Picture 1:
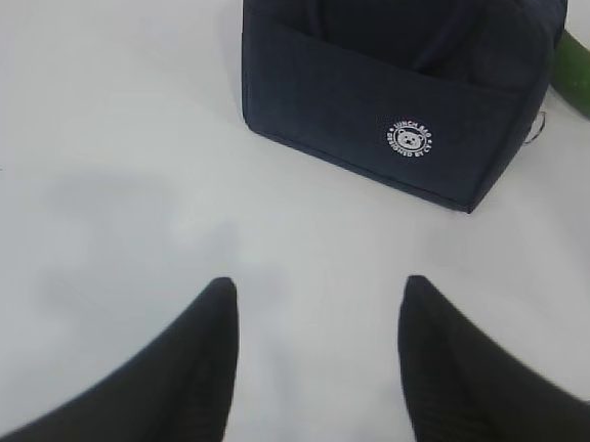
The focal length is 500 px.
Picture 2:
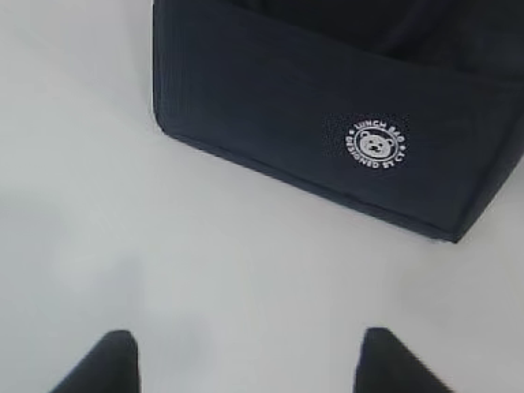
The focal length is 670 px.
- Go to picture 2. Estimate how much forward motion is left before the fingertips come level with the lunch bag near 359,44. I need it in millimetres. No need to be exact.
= 250
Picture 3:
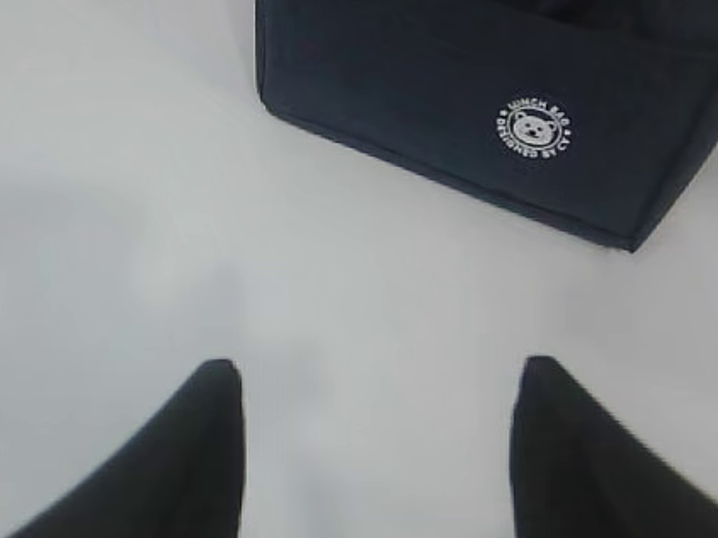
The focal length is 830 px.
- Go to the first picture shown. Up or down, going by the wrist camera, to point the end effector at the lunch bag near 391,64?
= up
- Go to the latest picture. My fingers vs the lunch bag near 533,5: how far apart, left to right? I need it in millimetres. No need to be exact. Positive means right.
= 66
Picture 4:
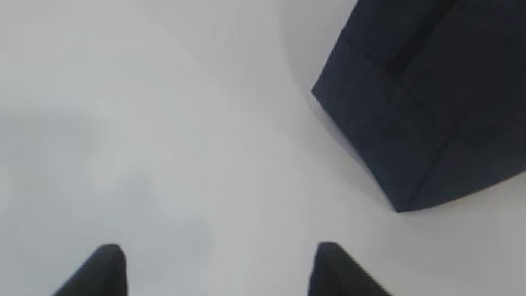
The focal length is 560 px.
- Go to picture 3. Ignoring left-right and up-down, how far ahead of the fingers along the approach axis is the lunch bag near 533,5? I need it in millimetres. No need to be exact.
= 246
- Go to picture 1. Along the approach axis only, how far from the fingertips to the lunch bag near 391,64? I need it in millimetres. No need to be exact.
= 248
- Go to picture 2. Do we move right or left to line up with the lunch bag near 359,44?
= right
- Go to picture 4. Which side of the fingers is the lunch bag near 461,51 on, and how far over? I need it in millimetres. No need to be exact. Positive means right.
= 125
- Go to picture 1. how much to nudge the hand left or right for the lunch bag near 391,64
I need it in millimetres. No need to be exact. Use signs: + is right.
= 52
